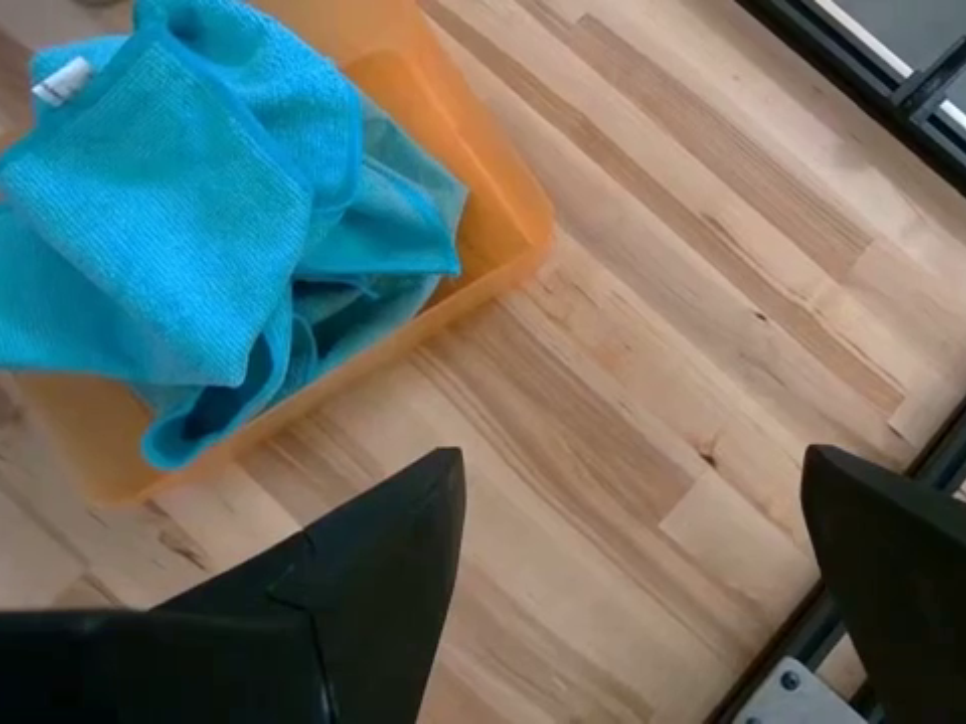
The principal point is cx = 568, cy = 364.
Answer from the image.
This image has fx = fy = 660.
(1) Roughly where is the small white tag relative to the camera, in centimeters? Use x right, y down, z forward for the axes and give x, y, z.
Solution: [-19.1, -10.2, 23.7]
